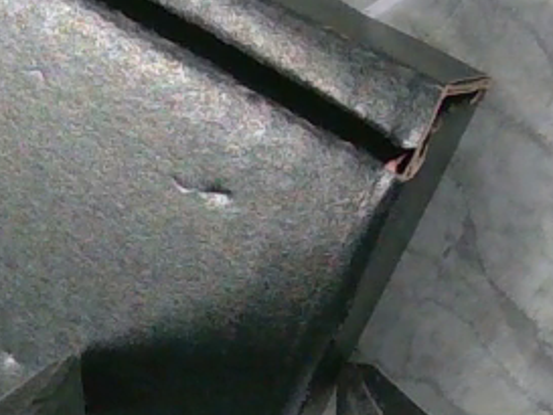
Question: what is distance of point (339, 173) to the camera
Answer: 0.112 m.

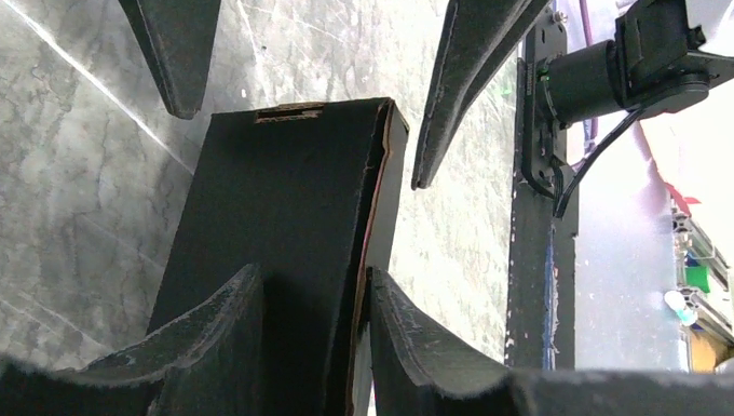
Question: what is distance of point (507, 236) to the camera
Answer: 0.381 m.

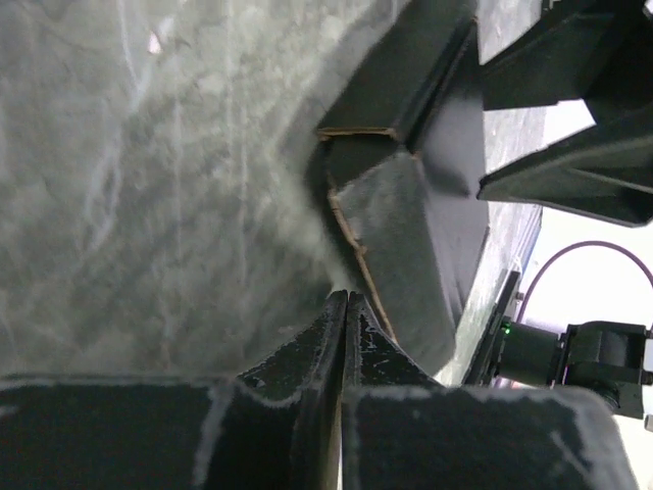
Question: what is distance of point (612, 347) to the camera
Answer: 0.391 m.

